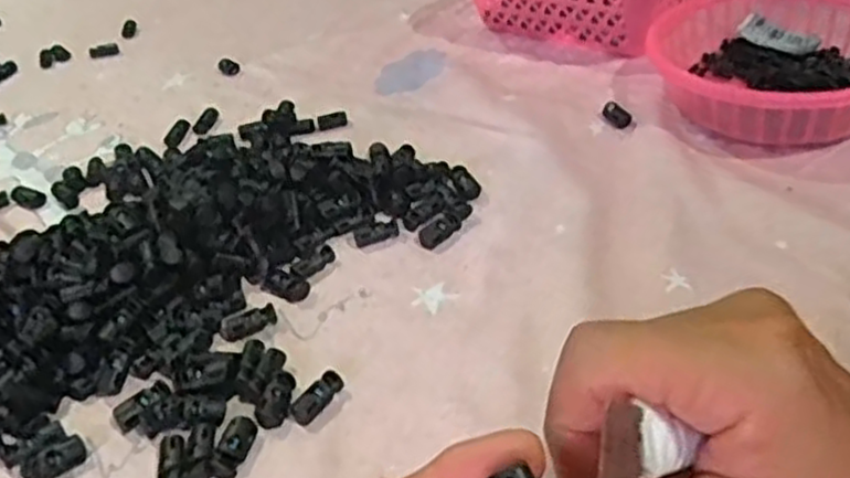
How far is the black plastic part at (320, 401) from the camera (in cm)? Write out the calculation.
Endpoints: (294, 420), (339, 375)
Actual size ≈ 3.1 cm
Apparent size = √((339 - 294)² + (420 - 375)²) = 64 px
Focal length ≈ 800 px
Distance = focal length × actual size / apparent size = 800 × 3.1 / 64 = 38.8 cm
